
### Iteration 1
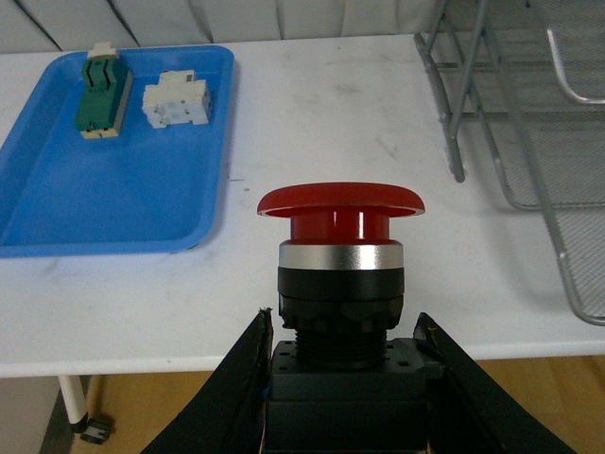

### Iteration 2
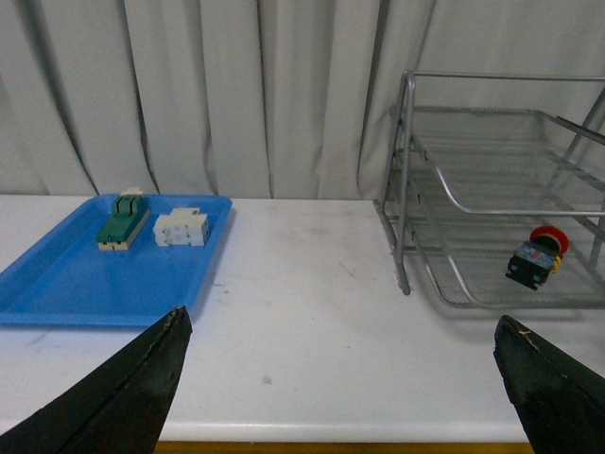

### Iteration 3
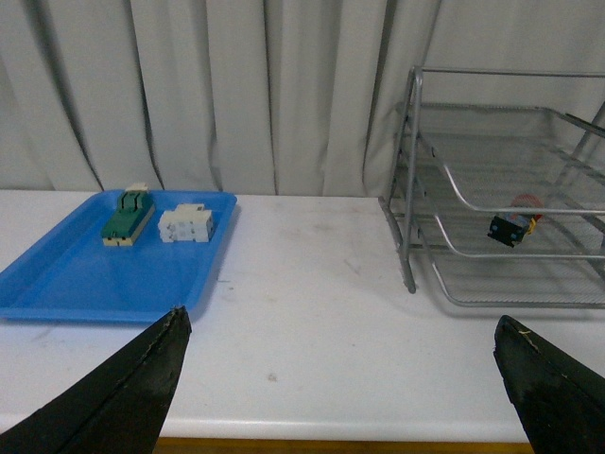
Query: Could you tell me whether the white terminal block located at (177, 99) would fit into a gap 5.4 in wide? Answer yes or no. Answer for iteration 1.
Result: yes

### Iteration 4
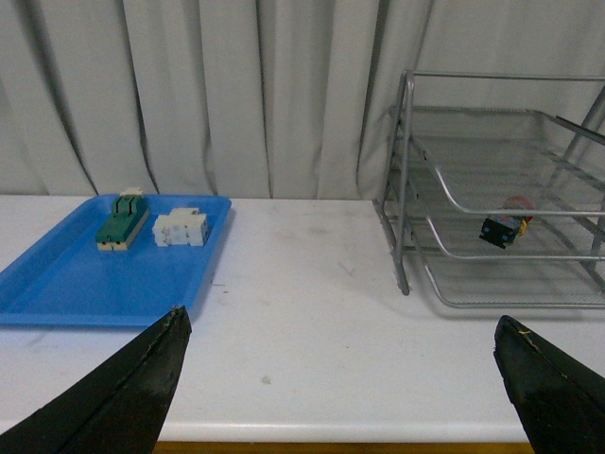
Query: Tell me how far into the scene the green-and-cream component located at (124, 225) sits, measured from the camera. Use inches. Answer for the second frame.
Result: The depth of the green-and-cream component located at (124, 225) is 23.7 in.
